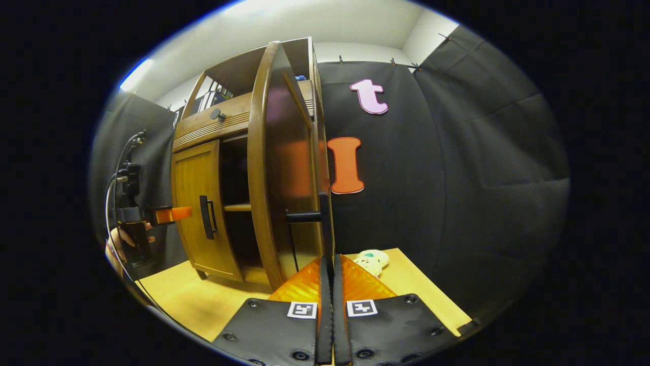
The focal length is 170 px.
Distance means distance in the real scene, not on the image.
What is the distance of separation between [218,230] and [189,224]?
13.8 centimetres

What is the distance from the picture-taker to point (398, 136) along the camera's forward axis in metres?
0.798

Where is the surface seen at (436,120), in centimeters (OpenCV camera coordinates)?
(66.8, -45.9, 73.7)

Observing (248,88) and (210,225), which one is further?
(248,88)

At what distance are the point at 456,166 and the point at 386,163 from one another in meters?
0.408

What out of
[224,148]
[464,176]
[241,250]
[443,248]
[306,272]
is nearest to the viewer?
[306,272]

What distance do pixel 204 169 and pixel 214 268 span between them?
398 millimetres

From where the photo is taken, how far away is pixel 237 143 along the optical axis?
432mm

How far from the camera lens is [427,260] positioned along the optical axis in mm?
752

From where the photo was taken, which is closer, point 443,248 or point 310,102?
point 310,102

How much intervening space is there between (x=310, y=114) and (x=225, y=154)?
12.10 inches

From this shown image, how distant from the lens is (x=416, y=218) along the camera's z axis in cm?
78.9

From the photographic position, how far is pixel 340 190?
82.7 centimetres

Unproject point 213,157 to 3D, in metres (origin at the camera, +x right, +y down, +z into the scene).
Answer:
(-0.332, -0.099, 0.387)

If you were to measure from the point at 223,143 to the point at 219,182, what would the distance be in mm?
134

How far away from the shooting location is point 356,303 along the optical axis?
64 mm

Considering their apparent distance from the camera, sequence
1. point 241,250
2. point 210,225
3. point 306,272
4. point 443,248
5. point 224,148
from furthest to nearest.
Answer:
1. point 443,248
2. point 241,250
3. point 224,148
4. point 210,225
5. point 306,272

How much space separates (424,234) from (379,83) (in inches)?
42.84

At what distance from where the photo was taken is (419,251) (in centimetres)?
77.5

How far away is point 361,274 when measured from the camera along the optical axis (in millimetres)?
102

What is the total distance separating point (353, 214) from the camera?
83.9 centimetres

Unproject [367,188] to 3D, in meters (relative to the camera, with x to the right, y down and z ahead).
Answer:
(0.214, 0.011, 0.825)
